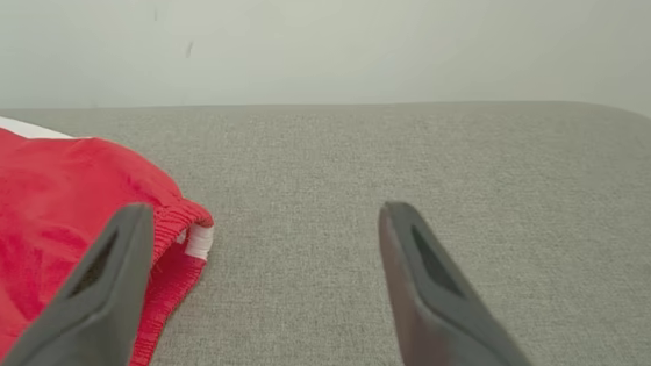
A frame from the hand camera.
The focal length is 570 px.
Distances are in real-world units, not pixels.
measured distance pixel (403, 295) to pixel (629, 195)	331 mm
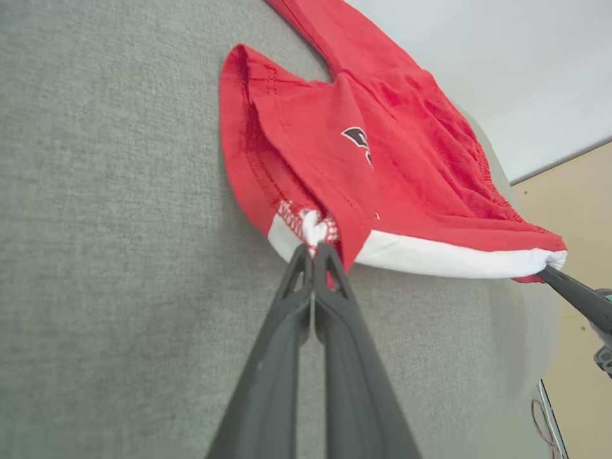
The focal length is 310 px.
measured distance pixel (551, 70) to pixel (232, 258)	979 mm
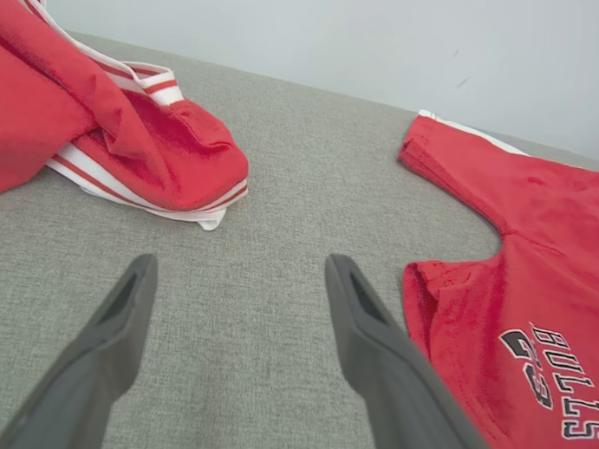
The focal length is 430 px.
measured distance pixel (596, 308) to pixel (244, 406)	218 mm
